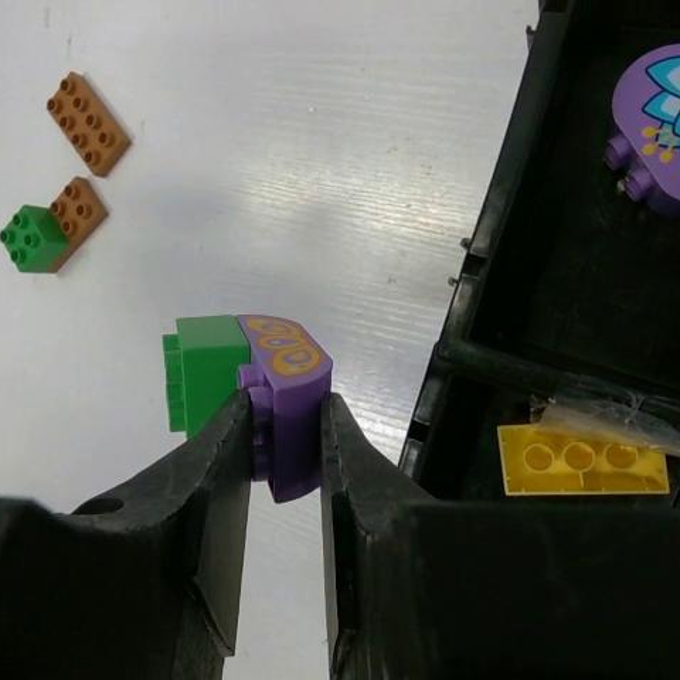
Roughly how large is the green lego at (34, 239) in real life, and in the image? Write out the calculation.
Real size ≈ 3.8 cm
Endpoints: (15, 263), (53, 217)
Size in the image = √((53 − 15)² + (263 − 217)²) = 60 px
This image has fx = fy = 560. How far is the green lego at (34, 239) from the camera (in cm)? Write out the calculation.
Distance = focal length × real size / size in the image = 560 × 3.8 / 60 = 35.5 cm
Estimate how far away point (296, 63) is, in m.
0.297
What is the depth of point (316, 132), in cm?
29.5
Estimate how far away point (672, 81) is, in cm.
20.0
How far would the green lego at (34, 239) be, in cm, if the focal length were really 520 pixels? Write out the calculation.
Distance = focal length × real size / size in the image = 520 × 3.8 / 60 = 32.9 cm
